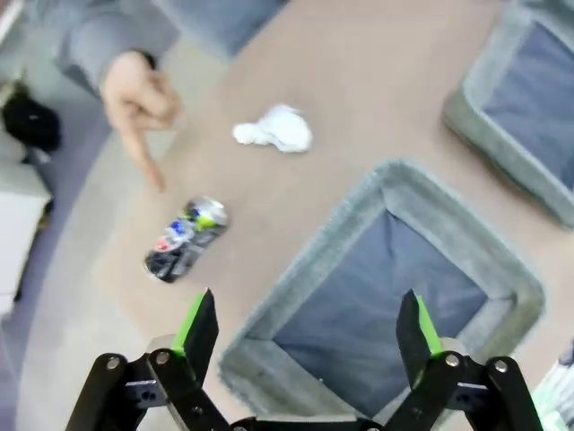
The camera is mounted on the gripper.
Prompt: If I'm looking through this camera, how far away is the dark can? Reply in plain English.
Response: The dark can sits 14.4 inches from the camera.

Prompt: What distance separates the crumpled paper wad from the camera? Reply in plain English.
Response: The camera sees the crumpled paper wad at a depth of 14.1 inches.

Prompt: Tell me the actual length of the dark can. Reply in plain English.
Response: The estimated length of the dark can is 4.7 inches.

